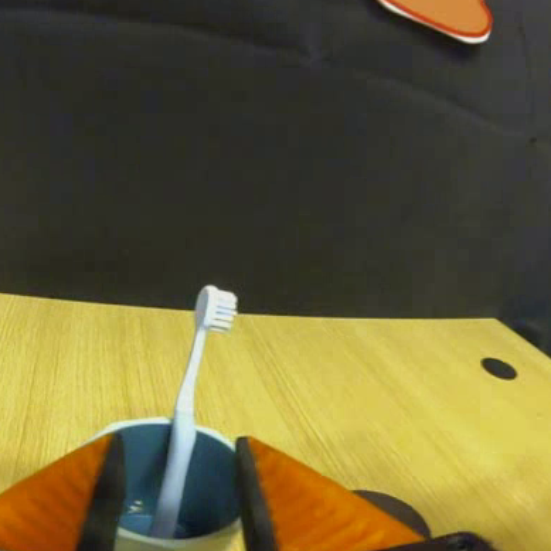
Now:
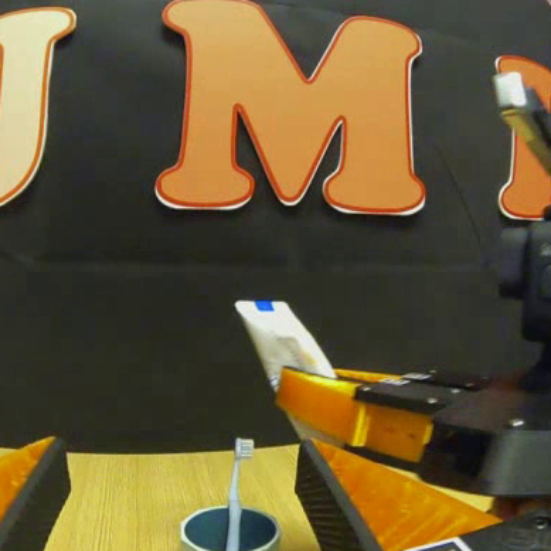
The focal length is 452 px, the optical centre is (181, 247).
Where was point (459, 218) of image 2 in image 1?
[520, 73]
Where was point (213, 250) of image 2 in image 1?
[205, 15]
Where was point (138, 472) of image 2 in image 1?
[45, 326]
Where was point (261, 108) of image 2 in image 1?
out of view
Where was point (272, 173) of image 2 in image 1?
out of view
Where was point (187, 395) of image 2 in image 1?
[130, 223]
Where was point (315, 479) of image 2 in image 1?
on the gripper
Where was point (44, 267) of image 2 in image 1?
out of view
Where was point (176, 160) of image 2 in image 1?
out of view
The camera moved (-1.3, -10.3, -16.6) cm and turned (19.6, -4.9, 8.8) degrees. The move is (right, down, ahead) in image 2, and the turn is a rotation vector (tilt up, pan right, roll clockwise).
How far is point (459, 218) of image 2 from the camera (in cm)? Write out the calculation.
Match in image 1: (520, 73)
Lens distortion: too large to triangulate
Depth by eye ≈ 57.9 cm
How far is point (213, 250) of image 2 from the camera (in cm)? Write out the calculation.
Match in image 1: (205, 15)
Lens distortion: too large to triangulate
Depth by eye ≈ 56.5 cm
